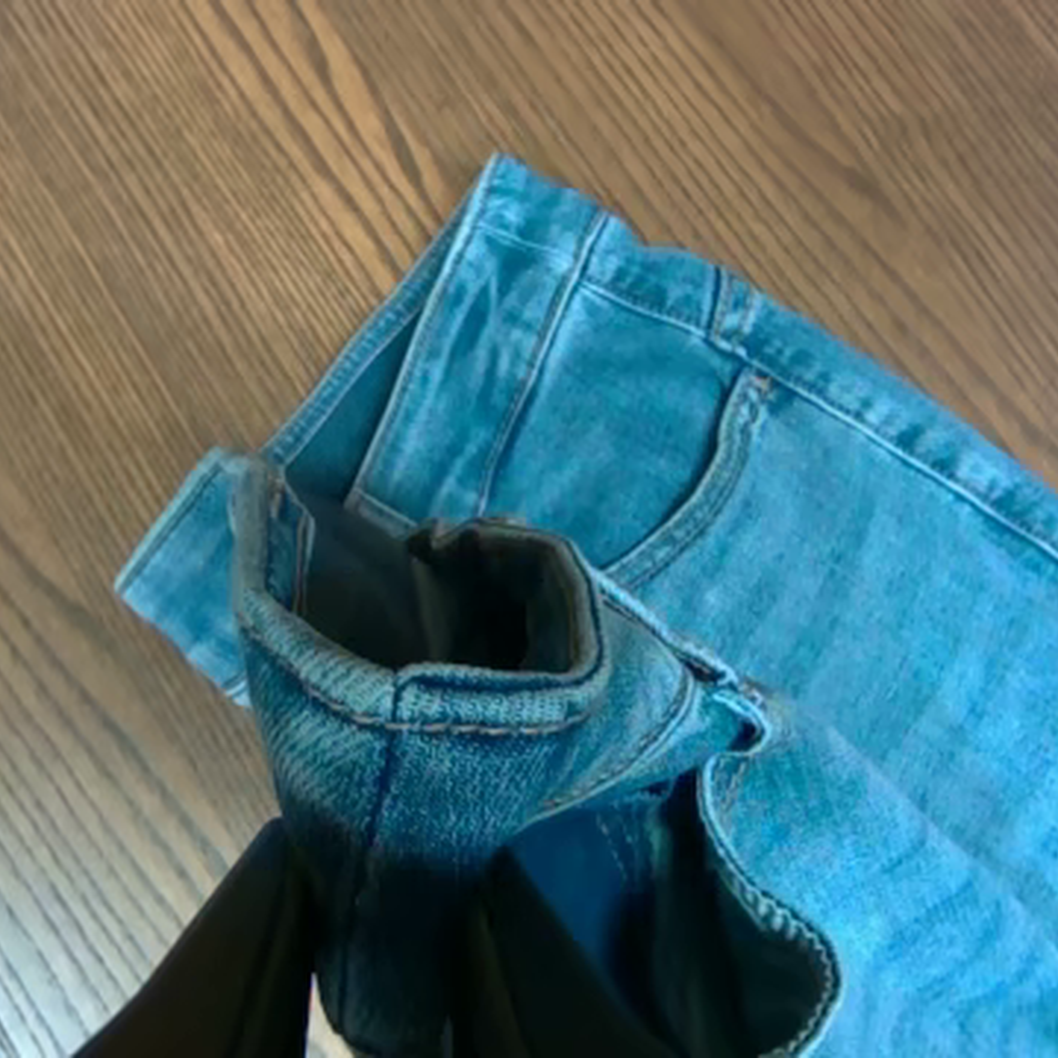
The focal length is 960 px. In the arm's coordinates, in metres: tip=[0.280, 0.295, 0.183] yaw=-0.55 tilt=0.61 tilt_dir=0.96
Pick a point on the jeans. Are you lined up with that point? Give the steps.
Jeans: pixel (994, 821)
Spot straight below the gripper: (358, 741)
Error right in the image ≈ 0.182 m
Error up in the image ≈ -0.021 m
Image right, in the arm's axes = (cos(yaw), sin(yaw)) = (cos(-0.55), sin(-0.55)) = (0.853, -0.523)
Image up, in the arm's axes = (-sin(yaw), cos(yaw)) = (0.523, 0.853)
Move = error right × image right + error up × image up = 0.182 × (0.853, -0.523) + (-0.021) × (0.523, 0.853) = (0.144, -0.113) m
Target = tip + move = (0.280, 0.295) + (0.144, -0.113) = (0.424, 0.182) m
Distance to move = √(0.144² + (-0.113)²) = 0.183 m
Lined up (within 0.02 m)? 0.183 ≥ 0.02, so no
